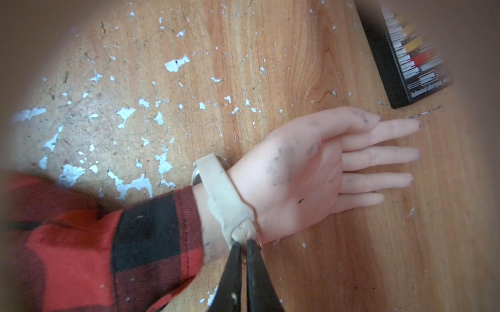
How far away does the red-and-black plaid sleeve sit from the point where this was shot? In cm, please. 9 centimetres
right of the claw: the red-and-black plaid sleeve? nope
